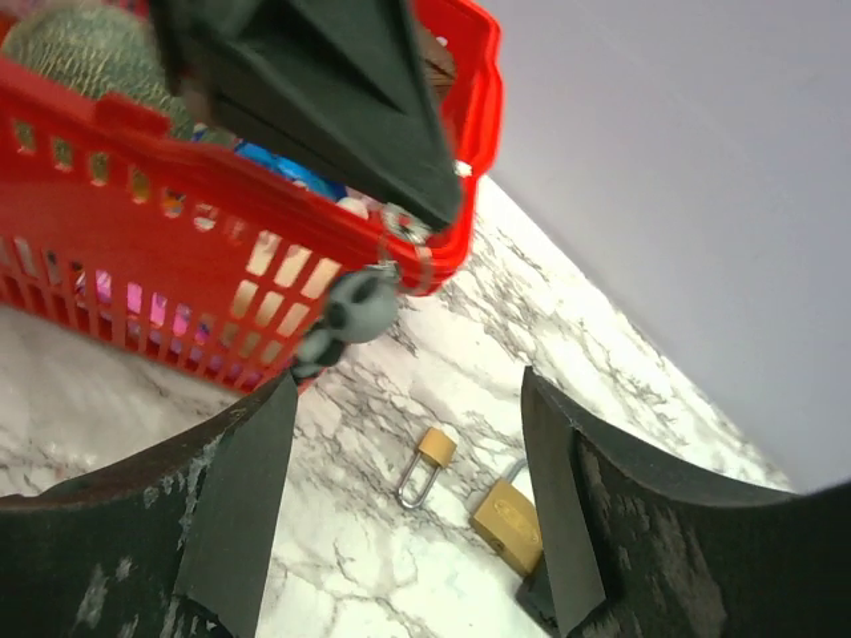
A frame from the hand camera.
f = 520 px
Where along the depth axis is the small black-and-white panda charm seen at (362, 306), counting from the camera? Approx. 164 mm.
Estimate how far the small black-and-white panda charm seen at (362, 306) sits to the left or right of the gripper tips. 15 mm left.
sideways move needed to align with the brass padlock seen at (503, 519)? 69 mm right.
